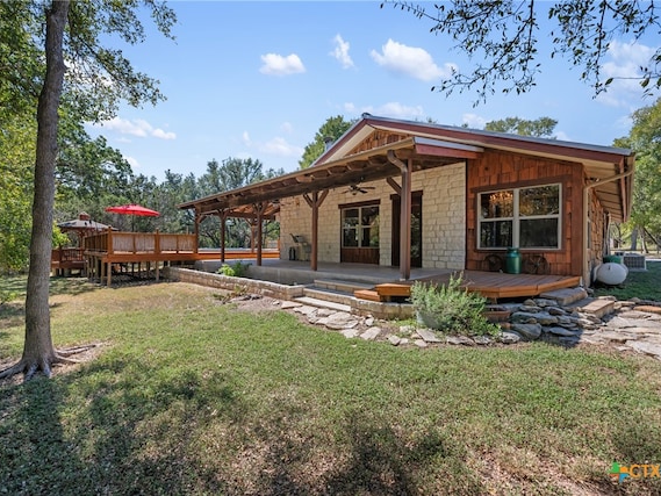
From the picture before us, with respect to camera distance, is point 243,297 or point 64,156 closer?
point 243,297

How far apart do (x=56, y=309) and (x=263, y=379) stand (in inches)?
273

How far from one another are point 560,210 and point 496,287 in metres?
2.70

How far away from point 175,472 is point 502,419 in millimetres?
2348

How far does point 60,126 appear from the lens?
960 centimetres

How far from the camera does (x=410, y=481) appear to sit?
2.02 m

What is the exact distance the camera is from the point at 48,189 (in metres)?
3.93

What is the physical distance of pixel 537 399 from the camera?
287cm

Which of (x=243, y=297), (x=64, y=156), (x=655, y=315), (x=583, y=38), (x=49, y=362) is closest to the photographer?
(x=583, y=38)

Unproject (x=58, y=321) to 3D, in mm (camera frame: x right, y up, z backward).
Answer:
(-5142, -1389, -6516)

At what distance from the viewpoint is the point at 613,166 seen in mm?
5914

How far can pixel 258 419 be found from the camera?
274 centimetres

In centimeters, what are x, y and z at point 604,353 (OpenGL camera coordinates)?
(319, -123, -389)

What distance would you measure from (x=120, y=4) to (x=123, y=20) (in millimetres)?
245

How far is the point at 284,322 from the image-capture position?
223 inches

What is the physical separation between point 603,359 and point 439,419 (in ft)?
7.84

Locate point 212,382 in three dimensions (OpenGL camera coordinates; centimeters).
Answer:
(-119, -136, -343)

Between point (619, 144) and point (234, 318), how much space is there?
28.4 meters

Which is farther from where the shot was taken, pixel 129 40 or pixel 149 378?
pixel 129 40

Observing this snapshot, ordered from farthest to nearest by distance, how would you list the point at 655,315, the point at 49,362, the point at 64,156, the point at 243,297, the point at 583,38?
the point at 64,156 > the point at 243,297 > the point at 655,315 > the point at 49,362 > the point at 583,38

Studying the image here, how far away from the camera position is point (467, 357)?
12.6 ft

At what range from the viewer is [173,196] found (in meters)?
27.0
